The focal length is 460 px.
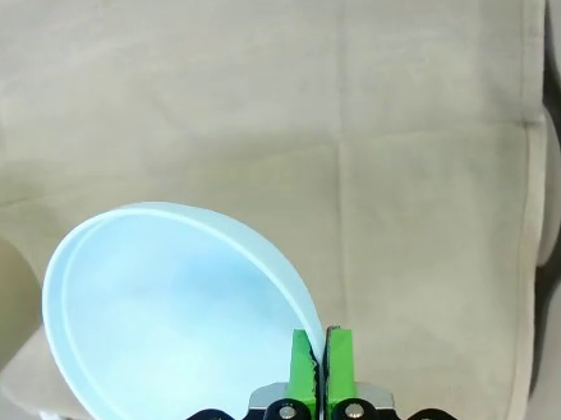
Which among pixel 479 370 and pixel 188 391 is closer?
pixel 188 391

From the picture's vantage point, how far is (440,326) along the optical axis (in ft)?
0.790

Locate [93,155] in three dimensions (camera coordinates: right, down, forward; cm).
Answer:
(-10.8, -3.2, 25.2)

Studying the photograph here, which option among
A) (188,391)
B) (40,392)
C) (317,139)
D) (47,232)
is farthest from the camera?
(40,392)

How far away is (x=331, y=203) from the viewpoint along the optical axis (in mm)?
234

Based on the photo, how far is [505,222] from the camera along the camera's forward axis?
21.8cm

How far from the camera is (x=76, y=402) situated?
0.307 metres

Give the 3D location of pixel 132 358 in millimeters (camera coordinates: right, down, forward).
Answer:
(-61, 59, 176)

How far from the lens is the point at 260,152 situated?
0.767 feet

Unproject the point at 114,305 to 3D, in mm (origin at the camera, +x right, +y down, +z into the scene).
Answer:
(-65, 36, 169)

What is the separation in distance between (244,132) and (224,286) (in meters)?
0.094

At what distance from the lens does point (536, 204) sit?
21.1 cm

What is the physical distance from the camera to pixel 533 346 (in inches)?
8.71

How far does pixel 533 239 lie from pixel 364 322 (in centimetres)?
10.3

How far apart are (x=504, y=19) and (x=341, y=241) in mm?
138

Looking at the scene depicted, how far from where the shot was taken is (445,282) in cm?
23.5

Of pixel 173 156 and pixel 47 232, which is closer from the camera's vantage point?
pixel 173 156

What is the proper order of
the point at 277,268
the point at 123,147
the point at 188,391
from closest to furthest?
the point at 277,268
the point at 188,391
the point at 123,147

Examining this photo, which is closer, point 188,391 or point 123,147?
point 188,391

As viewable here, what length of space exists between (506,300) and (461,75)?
121 mm

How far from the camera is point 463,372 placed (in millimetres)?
240

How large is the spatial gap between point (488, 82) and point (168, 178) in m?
0.173

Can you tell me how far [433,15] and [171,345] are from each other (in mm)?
185
